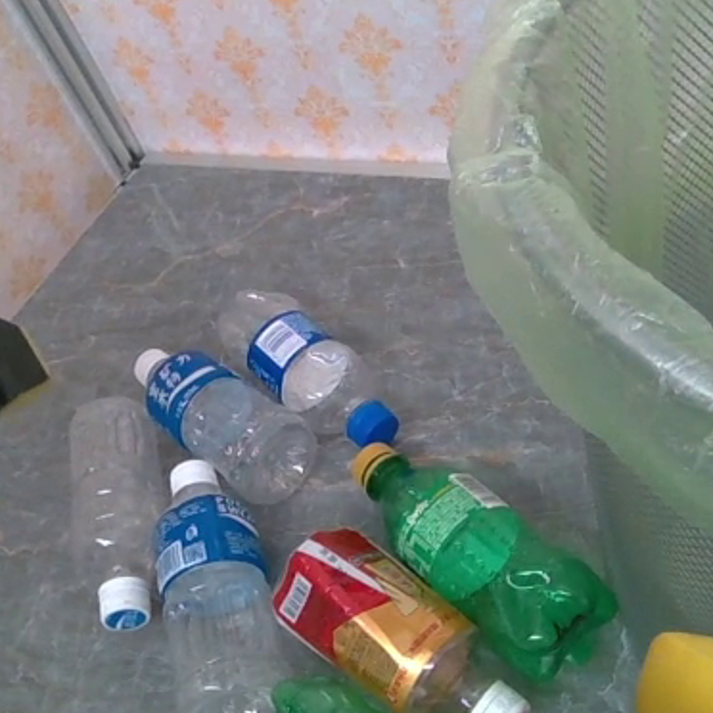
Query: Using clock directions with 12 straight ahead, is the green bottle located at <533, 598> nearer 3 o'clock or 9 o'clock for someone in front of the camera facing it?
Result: 9 o'clock
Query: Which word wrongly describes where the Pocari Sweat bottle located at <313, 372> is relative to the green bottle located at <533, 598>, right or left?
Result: right
